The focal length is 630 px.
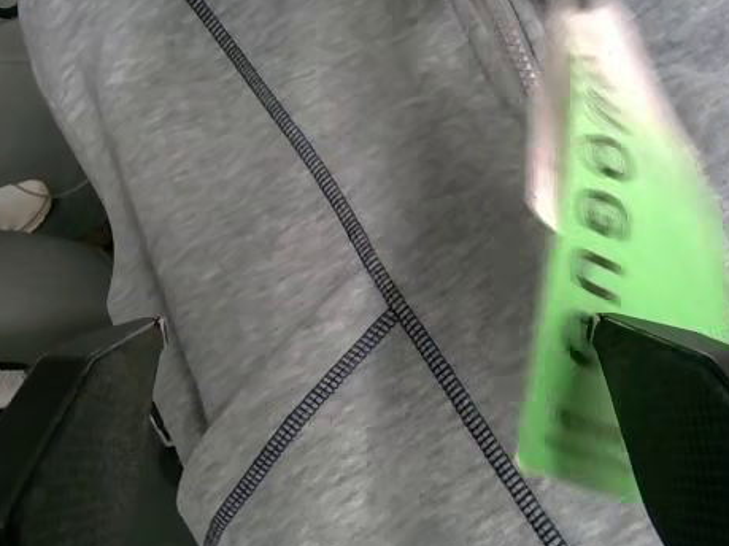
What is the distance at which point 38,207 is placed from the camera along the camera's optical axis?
1068 mm

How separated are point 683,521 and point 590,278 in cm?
5.1

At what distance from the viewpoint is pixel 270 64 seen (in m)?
0.233

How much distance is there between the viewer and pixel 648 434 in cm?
9.0

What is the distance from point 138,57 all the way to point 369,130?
10.1 centimetres

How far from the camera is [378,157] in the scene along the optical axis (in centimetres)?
21.9

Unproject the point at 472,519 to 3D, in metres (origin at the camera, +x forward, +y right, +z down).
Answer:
(0.182, 0.031, 0.071)

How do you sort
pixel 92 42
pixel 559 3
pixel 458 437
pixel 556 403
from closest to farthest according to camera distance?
pixel 556 403 → pixel 559 3 → pixel 458 437 → pixel 92 42

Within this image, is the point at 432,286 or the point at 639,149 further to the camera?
the point at 432,286

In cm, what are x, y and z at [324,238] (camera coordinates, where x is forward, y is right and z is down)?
(21.3, -1.4, -1.2)

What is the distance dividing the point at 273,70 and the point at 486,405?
14.1cm

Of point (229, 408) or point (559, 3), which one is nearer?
point (559, 3)

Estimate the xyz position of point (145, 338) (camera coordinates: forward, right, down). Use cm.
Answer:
(9.0, -3.2, 1.0)

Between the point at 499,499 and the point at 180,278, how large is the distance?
0.127 metres

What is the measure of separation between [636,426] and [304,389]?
12.1 centimetres

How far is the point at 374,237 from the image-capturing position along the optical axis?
21.1 centimetres

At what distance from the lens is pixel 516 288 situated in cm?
20.2

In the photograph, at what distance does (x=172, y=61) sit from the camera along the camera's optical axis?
0.240 meters

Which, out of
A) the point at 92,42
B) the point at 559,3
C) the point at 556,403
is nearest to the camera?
the point at 556,403

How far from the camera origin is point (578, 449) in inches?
4.39

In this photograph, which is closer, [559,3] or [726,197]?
[559,3]

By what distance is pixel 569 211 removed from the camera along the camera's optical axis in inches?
4.94

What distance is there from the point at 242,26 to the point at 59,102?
3.51 inches
